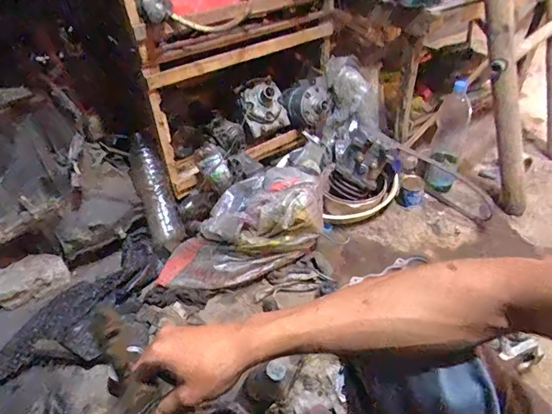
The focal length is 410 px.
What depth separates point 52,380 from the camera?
33.13 inches

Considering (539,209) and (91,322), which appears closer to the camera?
(91,322)

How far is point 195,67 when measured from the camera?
36.41 inches

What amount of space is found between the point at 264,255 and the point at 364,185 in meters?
0.330

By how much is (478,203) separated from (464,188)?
0.057 m

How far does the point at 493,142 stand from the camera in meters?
1.370

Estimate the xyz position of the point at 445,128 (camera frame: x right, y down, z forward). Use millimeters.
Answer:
(534, -245, 1281)

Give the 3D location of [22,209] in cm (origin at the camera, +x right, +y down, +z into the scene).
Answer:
(-58.3, 0.6, 93.6)

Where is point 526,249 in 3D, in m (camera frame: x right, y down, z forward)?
(0.666, 0.113, 1.082)

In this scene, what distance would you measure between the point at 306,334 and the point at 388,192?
85.4 centimetres

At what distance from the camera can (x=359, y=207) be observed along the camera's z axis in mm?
1116

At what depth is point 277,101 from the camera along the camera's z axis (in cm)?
121.2

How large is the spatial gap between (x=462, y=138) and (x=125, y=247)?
1094 millimetres

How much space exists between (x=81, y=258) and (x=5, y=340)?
0.788 feet

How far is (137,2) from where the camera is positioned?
0.822 meters

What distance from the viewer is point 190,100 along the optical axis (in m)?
1.160

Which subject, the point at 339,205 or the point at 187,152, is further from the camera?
the point at 187,152

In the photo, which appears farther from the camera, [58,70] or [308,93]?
[308,93]

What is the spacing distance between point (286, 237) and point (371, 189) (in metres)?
0.287

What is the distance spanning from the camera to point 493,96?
3.827ft

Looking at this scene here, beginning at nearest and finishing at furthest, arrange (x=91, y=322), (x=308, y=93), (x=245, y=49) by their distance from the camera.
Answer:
(x=91, y=322) → (x=245, y=49) → (x=308, y=93)

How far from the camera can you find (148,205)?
3.635ft

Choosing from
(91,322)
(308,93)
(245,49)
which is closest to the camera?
(91,322)
